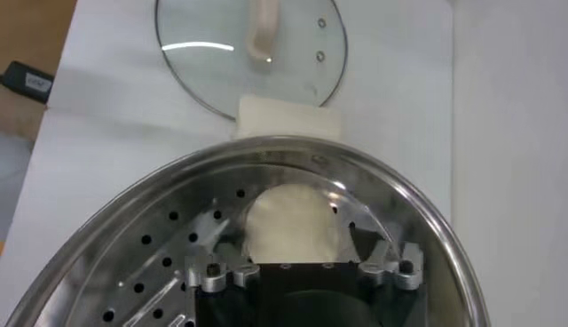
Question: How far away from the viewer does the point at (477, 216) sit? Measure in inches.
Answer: 18.0 inches

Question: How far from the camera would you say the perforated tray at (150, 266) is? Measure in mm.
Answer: 214 millimetres

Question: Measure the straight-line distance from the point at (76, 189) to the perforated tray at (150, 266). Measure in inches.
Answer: 7.6 inches

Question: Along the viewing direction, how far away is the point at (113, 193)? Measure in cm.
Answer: 34.7 centimetres

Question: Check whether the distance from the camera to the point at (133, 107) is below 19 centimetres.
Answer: No

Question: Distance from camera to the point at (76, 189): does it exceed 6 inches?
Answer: Yes

